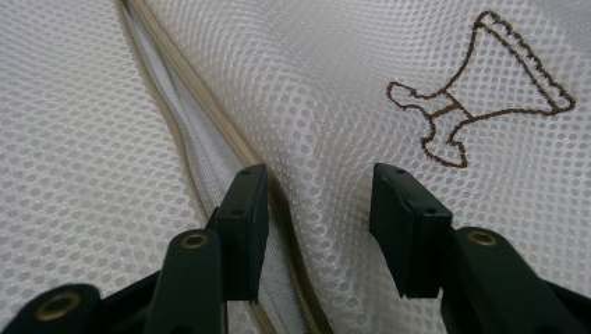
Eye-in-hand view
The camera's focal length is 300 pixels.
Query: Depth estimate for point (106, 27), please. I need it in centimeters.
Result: Around 14.2 cm
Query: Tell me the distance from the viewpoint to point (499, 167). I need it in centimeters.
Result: Around 13.2 cm
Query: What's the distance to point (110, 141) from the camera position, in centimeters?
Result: Around 10.5 cm
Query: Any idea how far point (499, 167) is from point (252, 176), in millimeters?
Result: Around 111 mm
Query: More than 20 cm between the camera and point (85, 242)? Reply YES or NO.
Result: NO
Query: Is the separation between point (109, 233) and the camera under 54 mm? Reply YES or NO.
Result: NO
